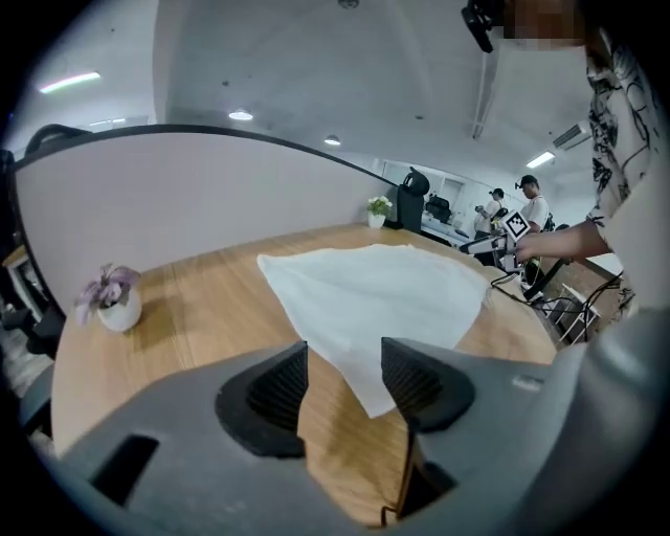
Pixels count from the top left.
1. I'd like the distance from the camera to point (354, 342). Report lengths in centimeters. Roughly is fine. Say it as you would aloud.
Sixteen centimetres
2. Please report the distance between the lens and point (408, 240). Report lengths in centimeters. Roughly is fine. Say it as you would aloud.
Sixty-six centimetres
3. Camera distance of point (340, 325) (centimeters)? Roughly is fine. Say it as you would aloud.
Eighteen centimetres
